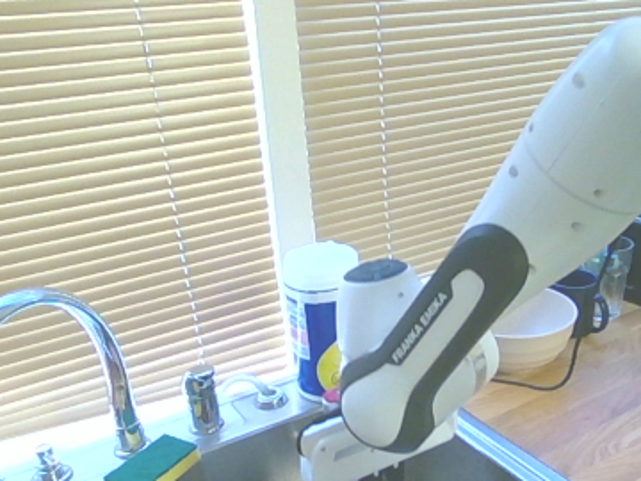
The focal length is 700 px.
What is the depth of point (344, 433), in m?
0.771
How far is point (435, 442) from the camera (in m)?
0.851
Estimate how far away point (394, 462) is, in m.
0.829
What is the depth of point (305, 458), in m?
0.777
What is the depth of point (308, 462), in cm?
77.0
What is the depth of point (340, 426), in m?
0.779
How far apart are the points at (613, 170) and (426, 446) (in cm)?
47.0
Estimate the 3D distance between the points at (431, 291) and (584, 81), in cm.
19.0
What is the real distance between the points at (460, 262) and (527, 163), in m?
0.089
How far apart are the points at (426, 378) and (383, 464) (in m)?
0.275
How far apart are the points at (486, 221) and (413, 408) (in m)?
0.175
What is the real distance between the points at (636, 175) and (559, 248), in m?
0.075
